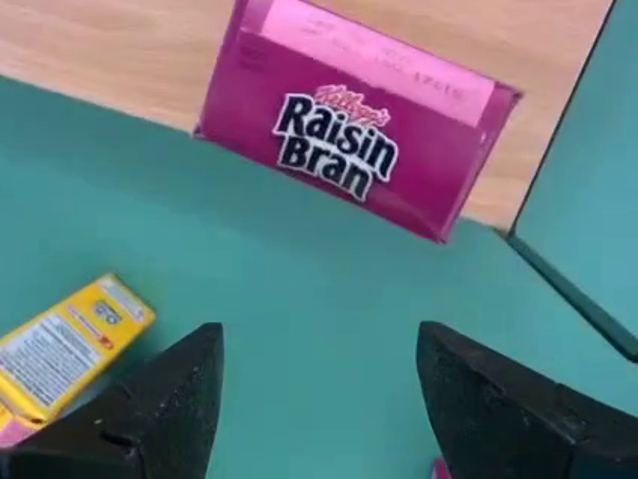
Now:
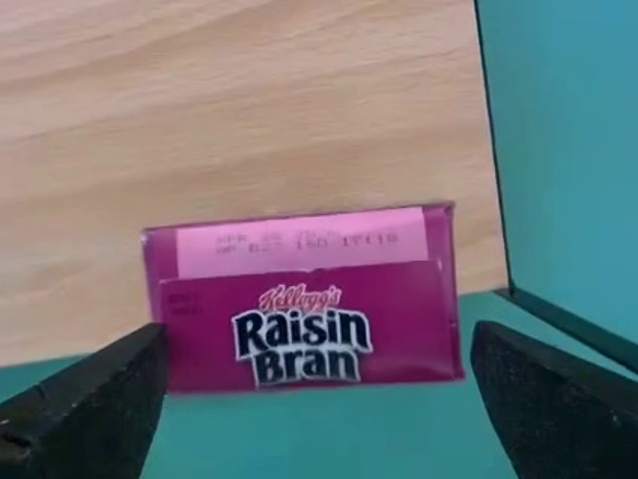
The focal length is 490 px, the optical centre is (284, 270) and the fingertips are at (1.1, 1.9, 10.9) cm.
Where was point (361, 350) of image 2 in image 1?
[379, 176]
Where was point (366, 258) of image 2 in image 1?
[426, 99]
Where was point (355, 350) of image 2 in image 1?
[374, 173]
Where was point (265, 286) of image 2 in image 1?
[329, 80]
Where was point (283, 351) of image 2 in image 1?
[314, 144]
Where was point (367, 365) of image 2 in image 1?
[376, 193]
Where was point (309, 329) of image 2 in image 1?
[346, 136]
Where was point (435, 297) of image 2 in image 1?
[463, 164]
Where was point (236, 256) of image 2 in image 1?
[318, 41]
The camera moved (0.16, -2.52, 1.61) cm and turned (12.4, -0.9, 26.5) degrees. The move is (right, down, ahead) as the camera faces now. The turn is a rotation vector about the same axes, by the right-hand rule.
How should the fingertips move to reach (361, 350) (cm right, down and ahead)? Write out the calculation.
Same point in image 1: (379, 176)
Lens distortion: small
Without the rotation = (379, 176) rotated by (-12.4, 0.9, -26.5) degrees = (357, 246)
Parallax in y = 246 − 350 = -104 px
Pixels from centre = 246 − 270 = -24 px
Depth = (focal length × move down − pixels from centre × move ahead) / parallax = (490 × (-2.52) − (-24) × 1.61) / (-104) = (-1234.8 − (-38.64)) / (-104) = -1196.16 / (-104) = 11.5 cm
Right of the camera = (x − centre x) × depth / focal length = (361 − 284) × 11.5 / 490 = 1.8 cm
Down from the camera = (y − centre y) × depth / focal length = (350 − 270) × 11.5 / 490 = 1.9 cm
Offset = (right, down, depth) − fingertips = (1.8, 1.9, 11.5) − (1.1, 1.9, 10.9) = (0.7, 0.0, 0.6) cm
Between the fingers? yes
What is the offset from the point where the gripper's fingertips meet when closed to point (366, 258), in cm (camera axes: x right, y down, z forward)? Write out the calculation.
Same point in image 1: (426, 99)
Lens distortion: small
Without the rotation = (426, 99) rotated by (-12.4, 0.9, -26.5) degrees = (362, 164)
Parallax in y = 164 − 258 = -94 px
Pixels from centre = 164 − 270 = -106 px
Depth = (focal length × move down − pixels from centre × move ahead) / parallax = (490 × (-2.52) − (-106) × 1.61) / (-94) = (-1234.8 − (-170.66)) / (-94) = -1064.14 / (-94) = 11.3 cm
Right of the camera = (x − centre x) × depth / focal length = (366 − 284) × 11.3 / 490 = 1.9 cm
Down from the camera = (y − centre y) × depth / focal length = (258 − 270) × 11.3 / 490 = -0.3 cm
Offset = (right, down, depth) − fingertips = (1.9, -0.3, 11.3) − (1.1, 1.9, 10.9) = (0.8, -2.2, 0.4) cm
Between the fingers? no
